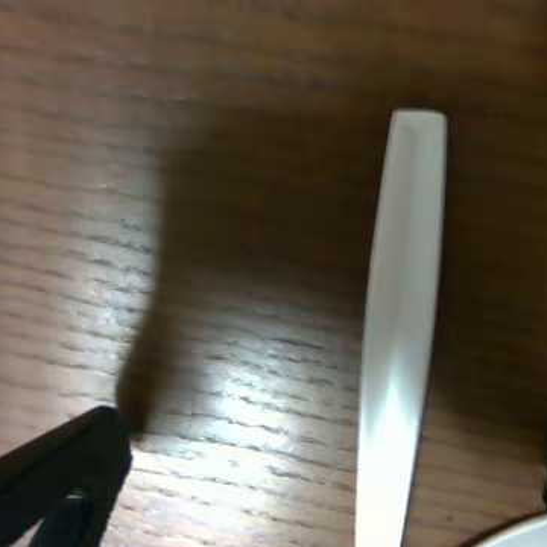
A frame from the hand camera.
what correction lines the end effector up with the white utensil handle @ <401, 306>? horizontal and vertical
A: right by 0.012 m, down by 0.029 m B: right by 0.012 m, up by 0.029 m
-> B
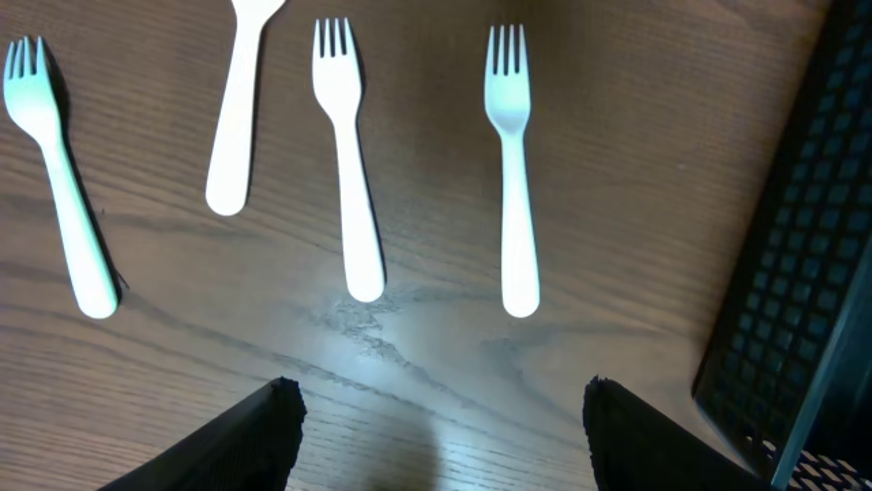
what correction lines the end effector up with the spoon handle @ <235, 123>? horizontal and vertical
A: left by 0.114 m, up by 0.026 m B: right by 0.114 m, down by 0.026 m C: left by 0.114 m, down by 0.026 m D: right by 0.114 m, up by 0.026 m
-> A
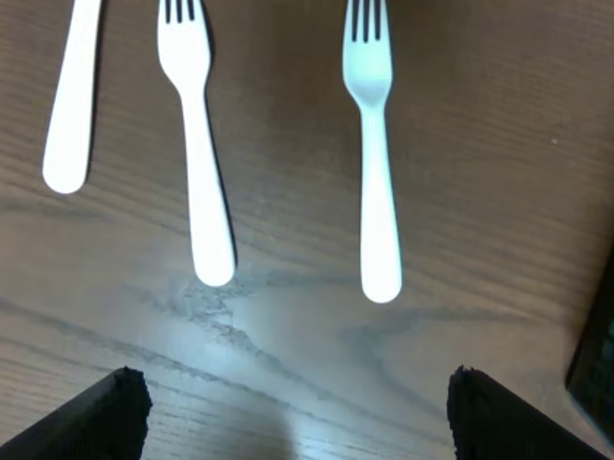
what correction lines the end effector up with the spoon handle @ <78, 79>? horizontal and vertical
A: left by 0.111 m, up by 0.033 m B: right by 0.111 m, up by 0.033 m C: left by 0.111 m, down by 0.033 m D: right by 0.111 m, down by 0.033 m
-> A
